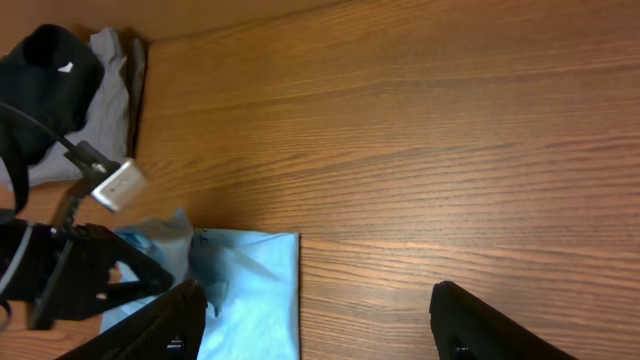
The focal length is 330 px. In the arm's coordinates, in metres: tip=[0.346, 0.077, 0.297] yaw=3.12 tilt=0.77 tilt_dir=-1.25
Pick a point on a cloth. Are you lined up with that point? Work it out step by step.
Cloth: pixel (241, 263)
Spot straight below the gripper: (399, 282)
Gap right in the picture ≈ -0.191 m
Gap up in the picture ≈ 0.020 m
Picture right, in the arm's axes = (cos(yaw), sin(yaw)) = (cos(3.12), sin(3.12)) = (-1.000, 0.022)
Picture up, in the arm's axes = (-sin(yaw), cos(yaw)) = (-0.022, -1.000)
Move = gap right × picture right + gap up × picture up = -0.191 × (-1.000, 0.022) + 0.020 × (-0.022, -1.000) = (0.191, -0.024) m
New position = tip + move = (0.346, 0.077) + (0.191, -0.024) = (0.537, 0.053) m
Distance to move = √(0.191² + (-0.024)²) = 0.193 m
Lined up (within 0.02 m)? 0.193 ≥ 0.02, so no
